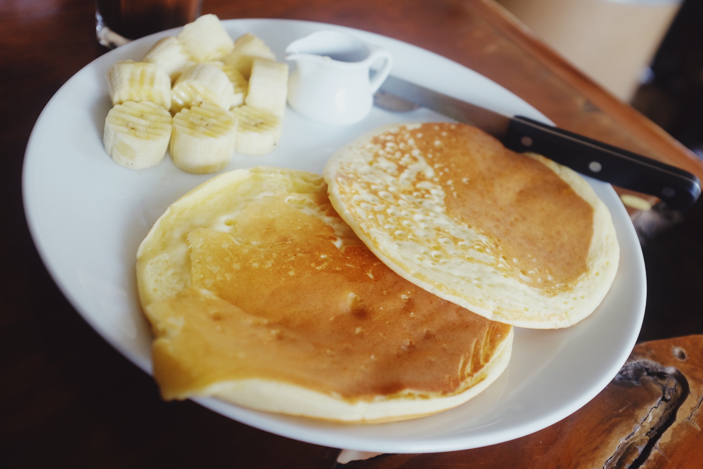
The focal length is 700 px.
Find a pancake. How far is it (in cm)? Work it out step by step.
Position in the image: (300, 311)
Edges: (140, 246), (488, 384)
Apparent size = sqrt((488 - 140)^2 + (384 - 246)^2) = 374 px
Actual size ≈ 14.1 cm
Distance = focal length * actual size / apparent size = 700 * 14.1 / 374 = 26.4 cm
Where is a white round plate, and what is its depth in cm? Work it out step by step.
Position in the image: (128, 205)
Edges: (27, 155), (622, 361)
Apparent size = sqrt((622 - 27)^2 + (361 - 155)^2) = 630 px
Actual size ≈ 25.5 cm
Distance = focal length * actual size / apparent size = 700 * 25.5 / 630 = 28.3 cm
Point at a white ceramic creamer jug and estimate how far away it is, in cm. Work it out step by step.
Position in the image: (334, 76)
Edges: (288, 83), (389, 69)
Apparent size = sqrt((389 - 288)^2 + (83 - 69)^2) = 102 px
Actual size ≈ 5.4 cm
Distance = focal length * actual size / apparent size = 700 * 5.4 / 102 = 37.1 cm
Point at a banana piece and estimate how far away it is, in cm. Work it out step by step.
Position in the image: (203, 138)
Edges: (183, 170), (221, 108)
Apparent size = sqrt((221 - 183)^2 + (170 - 108)^2) = 73 px
Actual size ≈ 3.3 cm
Distance = focal length * actual size / apparent size = 700 * 3.3 / 73 = 31.6 cm
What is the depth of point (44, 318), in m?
0.26
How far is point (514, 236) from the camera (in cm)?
32.9
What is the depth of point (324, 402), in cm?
23.3
